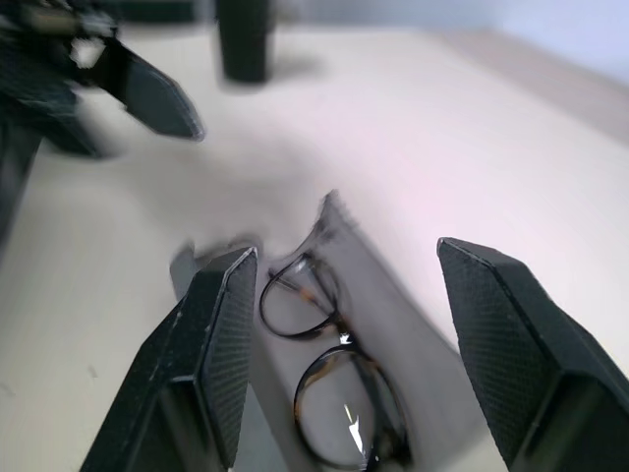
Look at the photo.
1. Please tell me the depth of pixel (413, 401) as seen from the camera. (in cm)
18.5
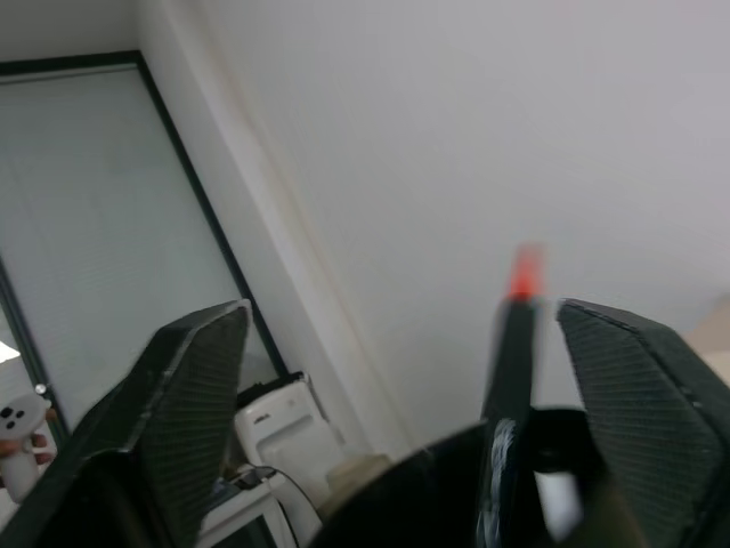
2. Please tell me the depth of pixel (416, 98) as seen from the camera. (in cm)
83.4
